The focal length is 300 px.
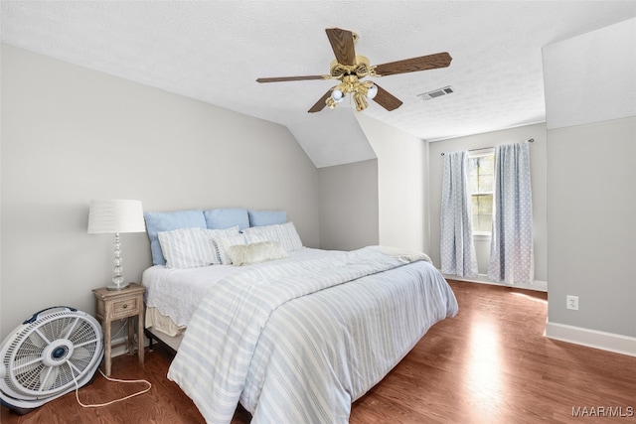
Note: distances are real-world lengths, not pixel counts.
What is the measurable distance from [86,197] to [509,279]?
518 cm

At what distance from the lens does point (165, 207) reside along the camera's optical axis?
2941 millimetres

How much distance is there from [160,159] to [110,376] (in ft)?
6.14

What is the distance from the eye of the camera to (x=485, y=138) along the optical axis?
464cm

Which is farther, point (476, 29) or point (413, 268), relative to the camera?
point (413, 268)

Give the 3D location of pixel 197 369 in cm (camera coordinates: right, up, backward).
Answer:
(-67, -88, -166)

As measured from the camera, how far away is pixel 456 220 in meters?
4.80

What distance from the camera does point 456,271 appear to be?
191 inches

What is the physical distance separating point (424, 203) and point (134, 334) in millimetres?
4471

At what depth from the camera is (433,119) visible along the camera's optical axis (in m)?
3.94

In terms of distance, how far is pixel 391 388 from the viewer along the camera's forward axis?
1966mm

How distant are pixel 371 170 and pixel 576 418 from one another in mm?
3054

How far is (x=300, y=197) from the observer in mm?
4387

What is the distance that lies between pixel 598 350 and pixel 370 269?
208 centimetres

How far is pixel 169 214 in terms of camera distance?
9.23 feet

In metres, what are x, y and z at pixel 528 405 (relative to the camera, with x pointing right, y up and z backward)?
(1.25, -1.15, -1.78)

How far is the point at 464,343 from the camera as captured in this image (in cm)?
263

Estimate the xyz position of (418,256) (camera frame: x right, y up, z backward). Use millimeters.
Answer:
(933, -414, -2764)

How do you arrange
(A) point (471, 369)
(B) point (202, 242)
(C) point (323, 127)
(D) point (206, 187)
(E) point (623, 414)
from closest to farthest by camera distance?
1. (E) point (623, 414)
2. (A) point (471, 369)
3. (B) point (202, 242)
4. (D) point (206, 187)
5. (C) point (323, 127)

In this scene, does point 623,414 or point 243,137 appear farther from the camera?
point 243,137

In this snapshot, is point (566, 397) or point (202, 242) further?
point (202, 242)

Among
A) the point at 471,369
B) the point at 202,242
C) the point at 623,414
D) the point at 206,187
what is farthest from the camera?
the point at 206,187

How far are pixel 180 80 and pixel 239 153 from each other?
1.05 meters
